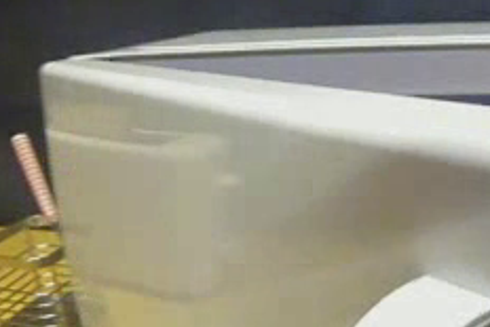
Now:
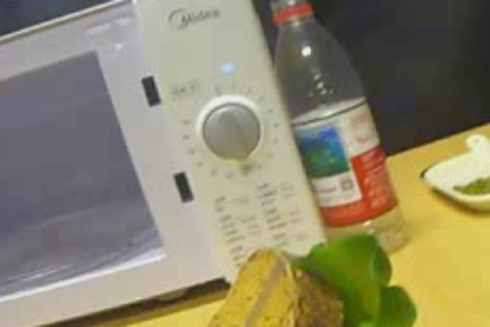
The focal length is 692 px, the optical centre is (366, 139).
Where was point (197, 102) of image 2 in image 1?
out of view
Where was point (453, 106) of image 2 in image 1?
out of view
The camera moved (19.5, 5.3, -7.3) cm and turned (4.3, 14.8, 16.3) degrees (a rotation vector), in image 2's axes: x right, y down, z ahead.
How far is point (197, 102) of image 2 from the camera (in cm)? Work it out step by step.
Match in image 1: out of view, so can't triangulate
Depth: about 43.5 cm
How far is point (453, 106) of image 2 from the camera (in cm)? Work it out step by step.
Match in image 1: out of view, so can't triangulate
Depth: about 83.1 cm
